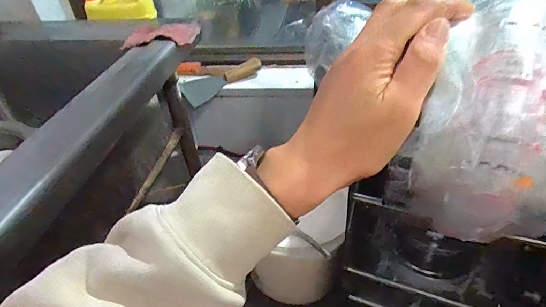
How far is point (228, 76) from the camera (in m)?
0.830
